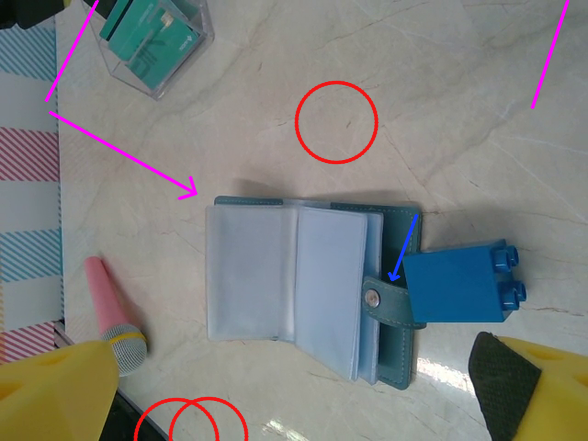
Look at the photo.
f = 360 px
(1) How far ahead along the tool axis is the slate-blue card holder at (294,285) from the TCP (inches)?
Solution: 5.2
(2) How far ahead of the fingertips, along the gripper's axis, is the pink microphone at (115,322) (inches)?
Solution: 10.0
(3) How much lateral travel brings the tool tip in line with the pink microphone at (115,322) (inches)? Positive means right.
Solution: -8.1
